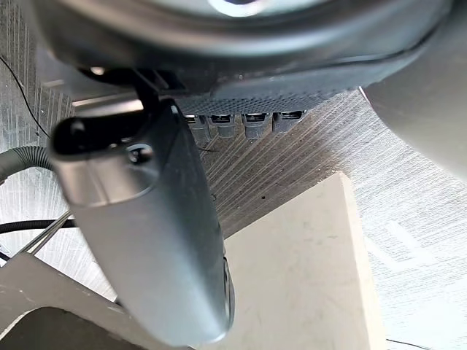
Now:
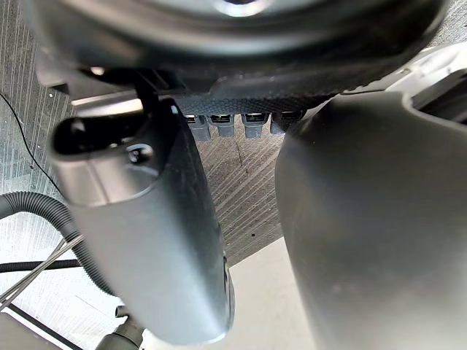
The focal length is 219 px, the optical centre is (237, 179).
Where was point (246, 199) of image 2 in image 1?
[257, 160]
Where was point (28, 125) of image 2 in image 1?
[29, 88]
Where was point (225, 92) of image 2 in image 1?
on the gripper
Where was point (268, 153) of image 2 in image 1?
hidden
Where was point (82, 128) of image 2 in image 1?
on the gripper
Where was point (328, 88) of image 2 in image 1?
on the gripper
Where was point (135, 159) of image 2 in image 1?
on the gripper
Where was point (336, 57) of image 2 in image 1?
on the gripper
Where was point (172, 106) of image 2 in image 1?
on the gripper
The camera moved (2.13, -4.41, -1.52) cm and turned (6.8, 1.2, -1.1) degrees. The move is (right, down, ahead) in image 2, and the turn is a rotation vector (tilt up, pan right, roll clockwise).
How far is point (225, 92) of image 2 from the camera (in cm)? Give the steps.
Match in image 1: it moves with the camera, so can't triangulate
Depth ≈ 6.4 cm
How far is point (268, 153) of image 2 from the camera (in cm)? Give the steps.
Match in image 1: hidden, so can't triangulate
Depth ≈ 69.6 cm
